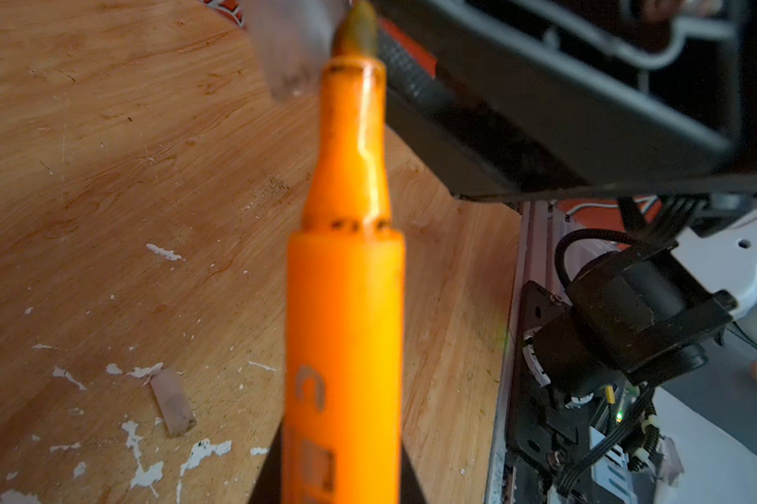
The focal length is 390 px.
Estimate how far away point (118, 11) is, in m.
0.525
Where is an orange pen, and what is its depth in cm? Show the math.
Pixel: (346, 253)
Edge pixels: (287, 280), (403, 283)
Size in pixels = √((403 − 287)² + (283 − 280)²) = 116 px
Real size ≈ 1.5 cm
Distance = focal length × real size / size in pixels = 390 × 1.5 / 116 = 5.0 cm
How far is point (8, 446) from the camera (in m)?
0.205
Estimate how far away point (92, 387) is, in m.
0.236
